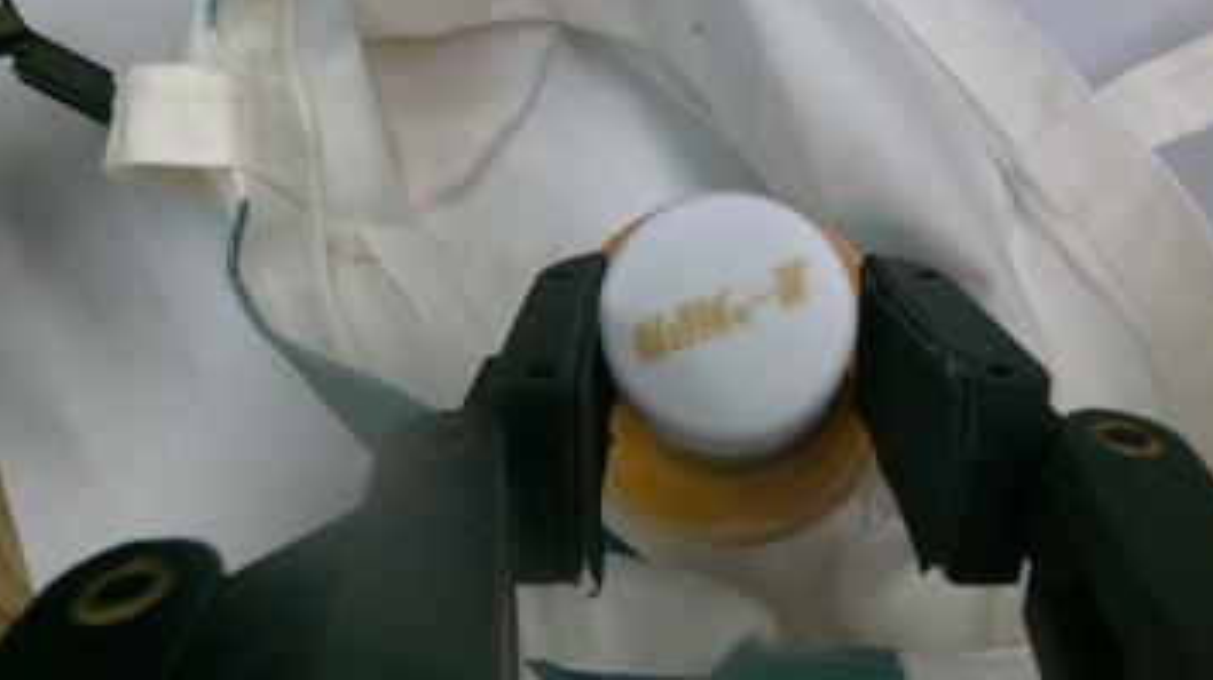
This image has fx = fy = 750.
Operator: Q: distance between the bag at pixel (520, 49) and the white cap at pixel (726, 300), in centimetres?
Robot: 19.5 centimetres
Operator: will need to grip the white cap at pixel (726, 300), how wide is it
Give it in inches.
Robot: 1.2 inches
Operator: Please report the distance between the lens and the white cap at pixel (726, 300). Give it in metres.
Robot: 0.089 metres
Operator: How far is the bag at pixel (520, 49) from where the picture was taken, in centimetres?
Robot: 25.8 centimetres
